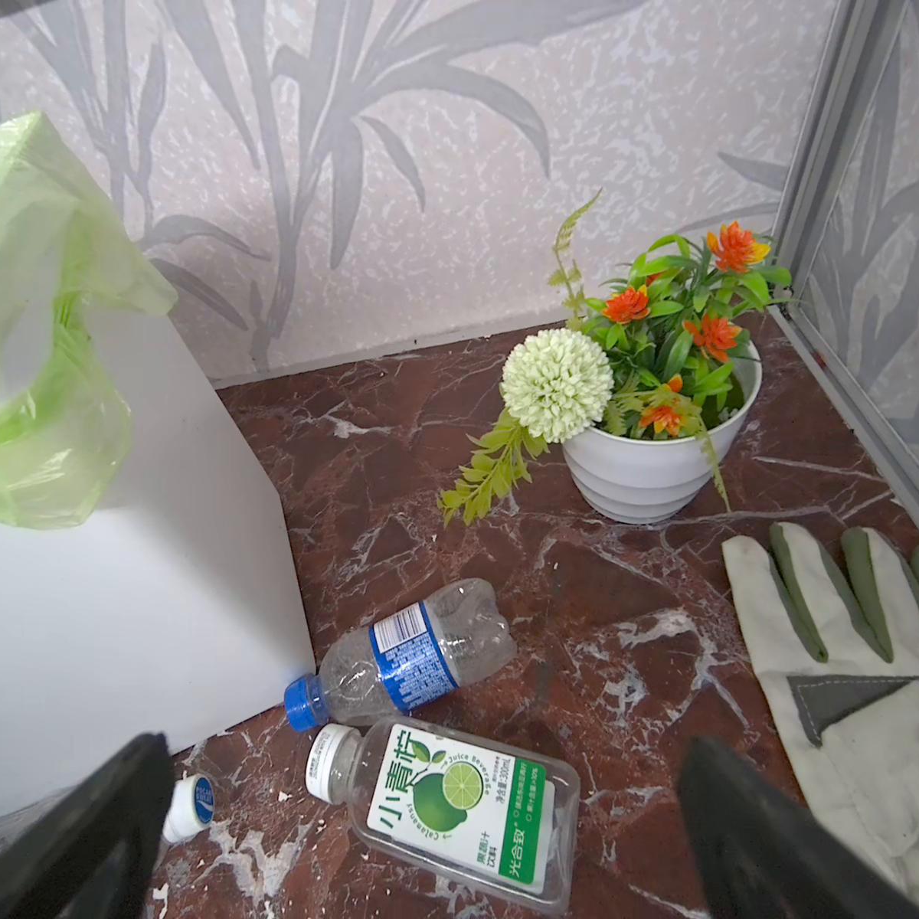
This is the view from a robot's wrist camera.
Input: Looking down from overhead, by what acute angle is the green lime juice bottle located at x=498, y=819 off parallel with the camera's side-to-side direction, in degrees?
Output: 14
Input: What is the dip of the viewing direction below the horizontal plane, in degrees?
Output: 49
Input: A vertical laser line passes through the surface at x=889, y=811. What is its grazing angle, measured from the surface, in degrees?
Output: 79
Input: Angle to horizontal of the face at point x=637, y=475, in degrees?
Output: 81
